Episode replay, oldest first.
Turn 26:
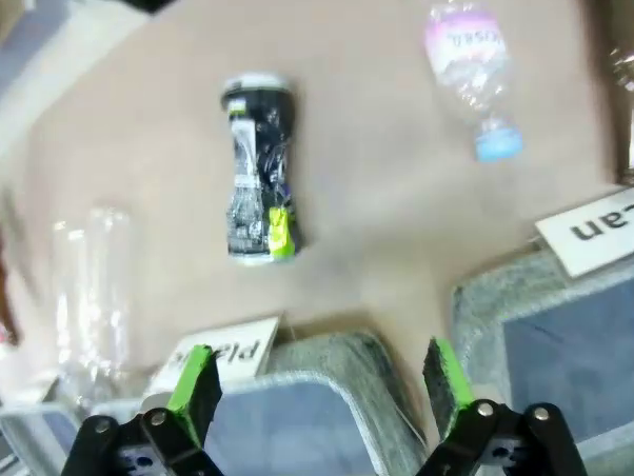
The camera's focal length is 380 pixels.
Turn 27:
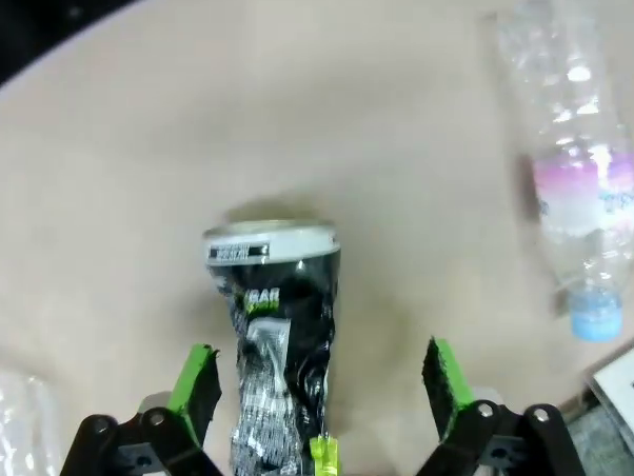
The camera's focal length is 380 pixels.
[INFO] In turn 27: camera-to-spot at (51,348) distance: 7.3 inches
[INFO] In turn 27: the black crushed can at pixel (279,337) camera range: 5.4 inches
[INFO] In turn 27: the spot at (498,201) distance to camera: 7.1 inches
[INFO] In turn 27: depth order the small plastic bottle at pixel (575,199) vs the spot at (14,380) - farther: the spot at (14,380)
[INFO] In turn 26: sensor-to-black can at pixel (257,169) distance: 10.3 inches
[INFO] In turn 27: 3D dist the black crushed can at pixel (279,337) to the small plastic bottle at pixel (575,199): 5.4 inches
